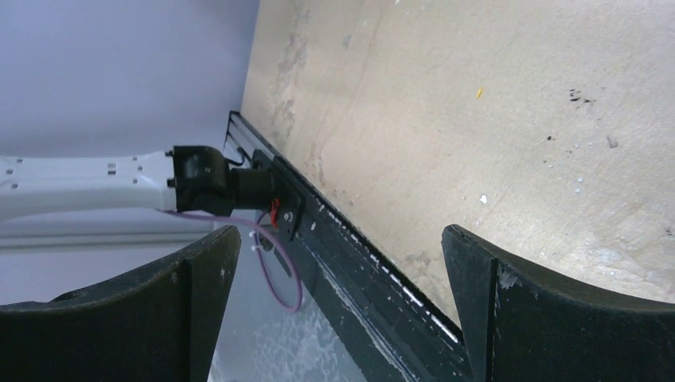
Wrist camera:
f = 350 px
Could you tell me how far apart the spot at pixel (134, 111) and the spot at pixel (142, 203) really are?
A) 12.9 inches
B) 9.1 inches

A

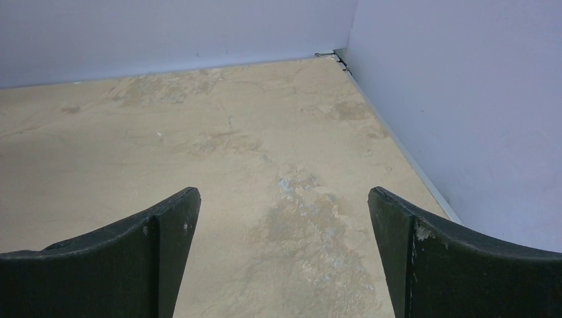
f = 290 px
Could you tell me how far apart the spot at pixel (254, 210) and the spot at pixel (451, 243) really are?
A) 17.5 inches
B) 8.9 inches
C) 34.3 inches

B

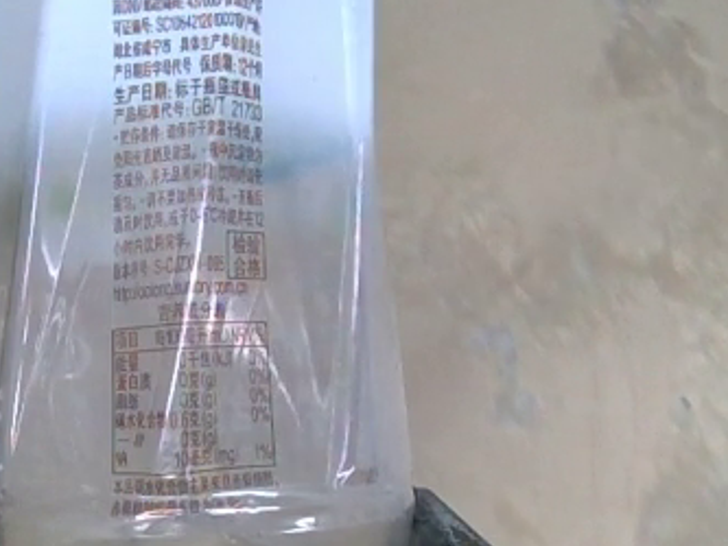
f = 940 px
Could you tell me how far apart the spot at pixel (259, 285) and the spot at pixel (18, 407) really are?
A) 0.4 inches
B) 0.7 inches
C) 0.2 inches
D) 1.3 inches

D

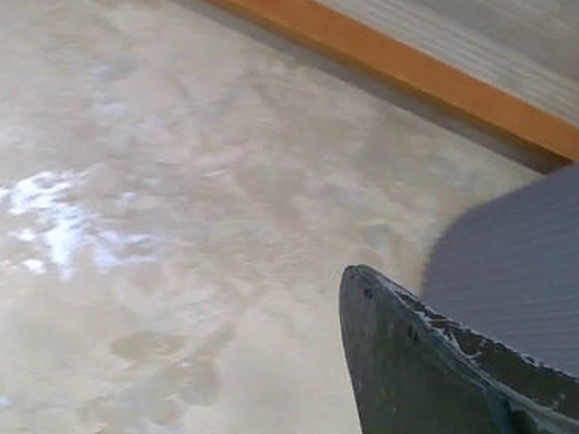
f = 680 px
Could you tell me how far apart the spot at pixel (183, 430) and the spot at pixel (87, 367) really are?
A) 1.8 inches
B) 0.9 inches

A

